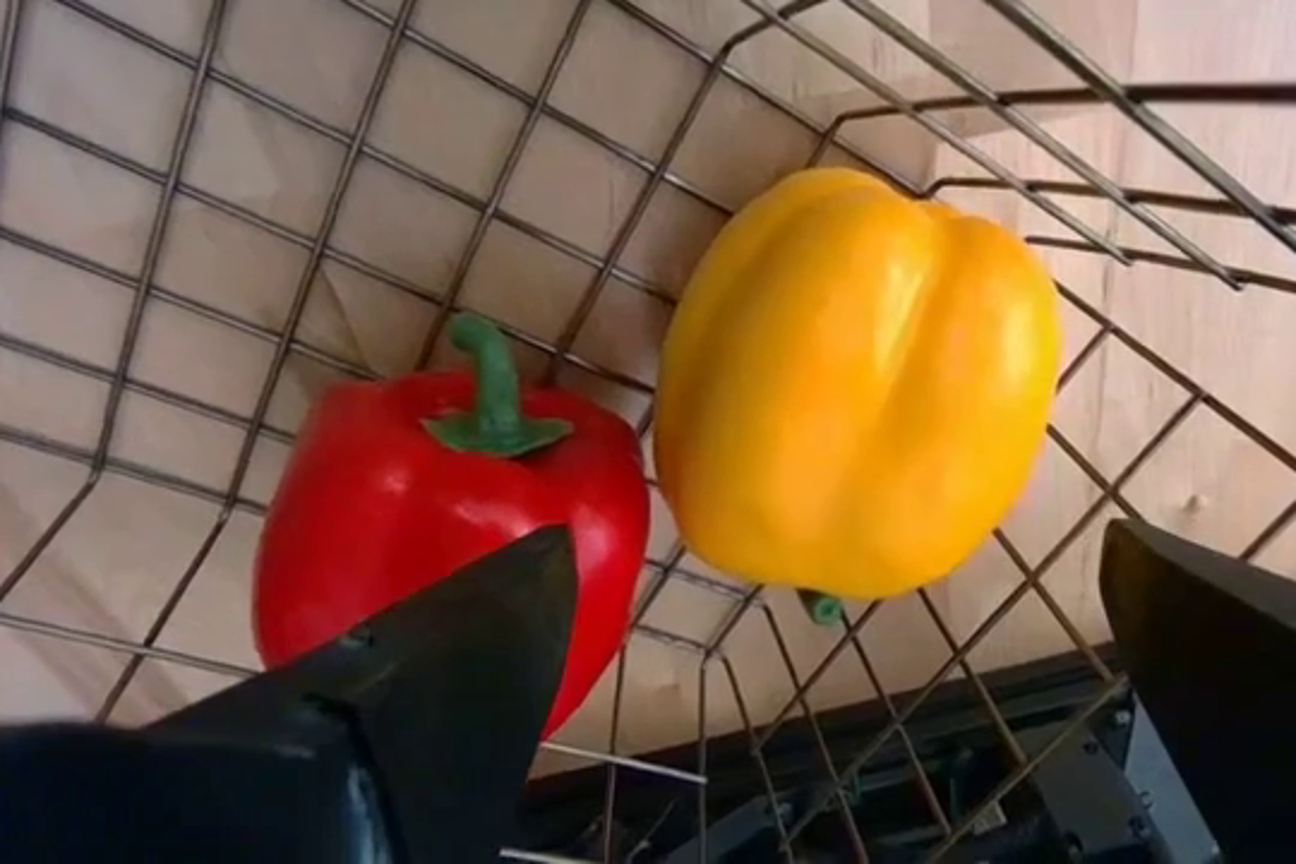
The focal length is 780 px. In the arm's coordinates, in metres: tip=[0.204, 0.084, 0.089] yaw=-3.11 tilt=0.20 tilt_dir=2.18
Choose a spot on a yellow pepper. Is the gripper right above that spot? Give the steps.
Yellow pepper: at (858, 380)
Going straight down, the gripper lands at: (801, 451)
Error right in the image ≈ 0.009 m
Error up in the image ≈ 0.013 m
Image right, in the arm's axes = (cos(yaw), sin(yaw)) = (cos(-3.11), sin(-3.11)) = (-1.000, -0.032)
Image up, in the arm's axes = (-sin(yaw), cos(yaw)) = (0.032, -1.000)
Move = error right × image right + error up × image up = 0.009 × (-1.000, -0.032) + 0.013 × (0.032, -1.000) = (-0.009, -0.013) m
New position = tip + move = (0.204, 0.084) + (-0.009, -0.013) = (0.195, 0.071) m
Distance to move = √((-0.009)² + (-0.013)²) = 0.016 m
Lined up (within 0.02 m)? 0.016 < 0.02, so yes
